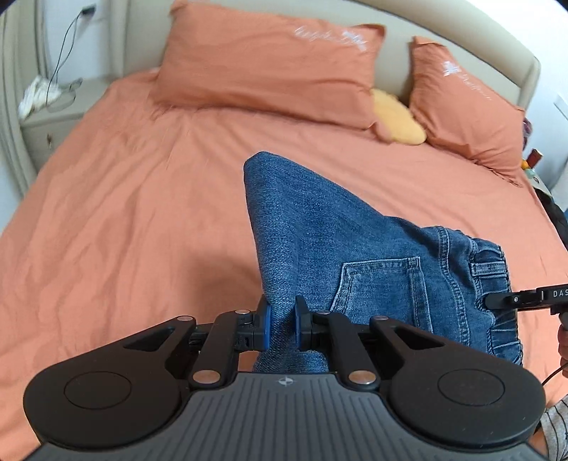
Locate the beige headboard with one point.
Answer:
[479, 35]

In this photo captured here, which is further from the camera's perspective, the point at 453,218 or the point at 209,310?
the point at 453,218

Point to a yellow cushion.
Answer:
(398, 116)

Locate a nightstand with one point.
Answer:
[50, 116]

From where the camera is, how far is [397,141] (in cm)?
71.6

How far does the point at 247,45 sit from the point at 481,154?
89.3 cm

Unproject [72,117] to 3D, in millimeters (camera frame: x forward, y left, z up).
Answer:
(642, 763, 428)

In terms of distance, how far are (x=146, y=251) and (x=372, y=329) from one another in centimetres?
36.2

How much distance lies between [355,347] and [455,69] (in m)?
1.052

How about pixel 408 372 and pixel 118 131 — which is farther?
pixel 118 131

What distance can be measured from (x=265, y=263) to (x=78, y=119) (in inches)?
38.26

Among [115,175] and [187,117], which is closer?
[115,175]

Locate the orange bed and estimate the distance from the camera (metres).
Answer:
(124, 212), 0.391 metres

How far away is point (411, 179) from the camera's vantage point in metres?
0.599

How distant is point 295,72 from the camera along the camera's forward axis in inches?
23.39

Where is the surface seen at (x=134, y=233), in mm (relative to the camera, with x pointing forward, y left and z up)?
(373, 239, 5)

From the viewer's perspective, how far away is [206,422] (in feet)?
0.143

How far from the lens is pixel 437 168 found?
673 mm

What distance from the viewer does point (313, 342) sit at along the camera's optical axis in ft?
0.318

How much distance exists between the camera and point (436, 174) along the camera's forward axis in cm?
65.1

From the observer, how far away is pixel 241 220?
0.427 m
